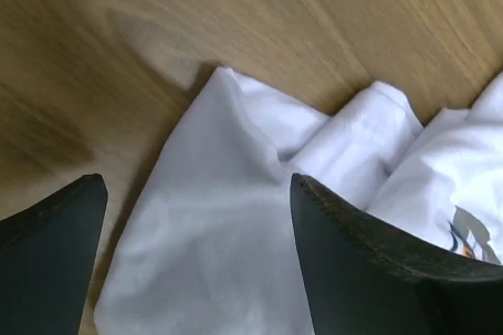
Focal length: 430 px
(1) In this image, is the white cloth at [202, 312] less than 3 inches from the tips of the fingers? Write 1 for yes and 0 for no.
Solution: 1
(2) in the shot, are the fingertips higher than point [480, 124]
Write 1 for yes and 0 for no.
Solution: 0
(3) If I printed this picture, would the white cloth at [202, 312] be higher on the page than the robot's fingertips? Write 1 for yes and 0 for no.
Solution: 0
